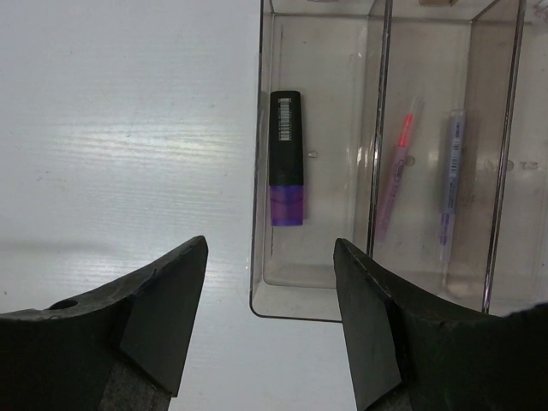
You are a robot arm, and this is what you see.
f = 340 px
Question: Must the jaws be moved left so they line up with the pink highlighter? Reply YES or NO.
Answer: NO

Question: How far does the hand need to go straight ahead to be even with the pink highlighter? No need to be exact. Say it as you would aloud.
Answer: five inches

